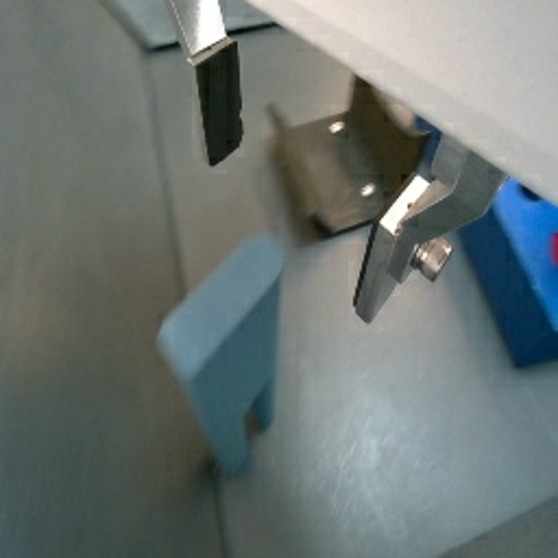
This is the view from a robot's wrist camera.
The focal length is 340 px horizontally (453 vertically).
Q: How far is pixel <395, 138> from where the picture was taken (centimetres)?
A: 31.8 centimeters
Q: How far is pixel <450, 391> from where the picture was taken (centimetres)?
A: 26.7 centimeters
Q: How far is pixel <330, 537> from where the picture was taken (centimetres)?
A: 22.6 centimeters
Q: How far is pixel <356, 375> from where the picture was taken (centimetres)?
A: 27.2 centimeters
